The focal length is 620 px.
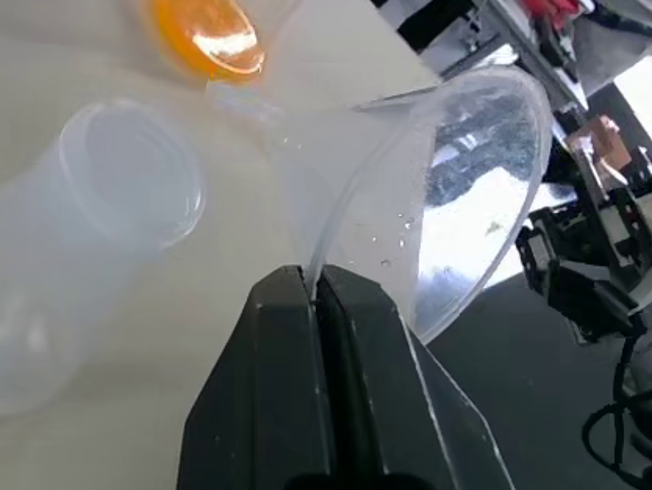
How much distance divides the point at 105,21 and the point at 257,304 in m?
0.341

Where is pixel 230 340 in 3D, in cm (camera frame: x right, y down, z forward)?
(-1.1, 1.1, 7.3)

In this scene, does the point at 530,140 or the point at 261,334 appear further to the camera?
the point at 530,140

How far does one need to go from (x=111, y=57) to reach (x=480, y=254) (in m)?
0.269

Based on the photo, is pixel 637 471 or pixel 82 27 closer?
pixel 82 27

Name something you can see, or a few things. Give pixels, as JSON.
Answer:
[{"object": "funnel", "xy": [449, 198]}]

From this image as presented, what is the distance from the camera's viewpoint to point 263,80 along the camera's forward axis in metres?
0.451

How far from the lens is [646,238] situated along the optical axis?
354 mm

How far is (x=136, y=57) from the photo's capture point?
365 millimetres

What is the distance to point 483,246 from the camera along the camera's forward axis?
0.170 meters

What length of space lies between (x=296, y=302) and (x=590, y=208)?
31.7 cm

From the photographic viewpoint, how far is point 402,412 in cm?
6.4

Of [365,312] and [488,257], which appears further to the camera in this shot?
[488,257]

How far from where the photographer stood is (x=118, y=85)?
0.340 m

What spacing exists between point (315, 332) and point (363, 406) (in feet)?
0.039

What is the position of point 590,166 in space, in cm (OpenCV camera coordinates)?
(14.9, -4.5, 36.5)

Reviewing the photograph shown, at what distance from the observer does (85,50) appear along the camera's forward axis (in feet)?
1.093

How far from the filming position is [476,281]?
0.565 feet
